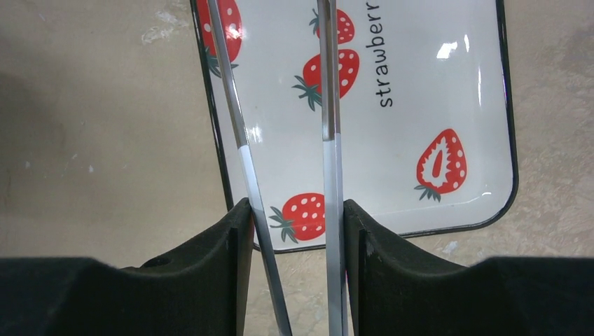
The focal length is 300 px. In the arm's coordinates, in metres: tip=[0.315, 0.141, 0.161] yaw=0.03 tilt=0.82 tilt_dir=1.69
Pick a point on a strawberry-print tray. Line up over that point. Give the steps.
Strawberry-print tray: pixel (429, 171)
Spot straight below the gripper: (316, 177)
Error right in the image: about 0.106 m
Error up in the image: about 0.005 m
Image right, in the arm's axes = (cos(yaw), sin(yaw)) = (cos(0.03), sin(0.03)) = (1.000, 0.030)
Image up, in the arm's axes = (-sin(yaw), cos(yaw)) = (-0.030, 1.000)
Move = error right * image right + error up * image up = 0.106 * (1.000, 0.030) + 0.005 * (-0.030, 1.000) = (0.106, 0.008) m
New position = tip + move = (0.315, 0.141) + (0.106, 0.008) = (0.421, 0.149) m
Length of the move = sqrt(0.106^2 + 0.008^2) = 0.106 m
Lined up before moving (within 0.02 m)? 0.106 >= 0.02, so no
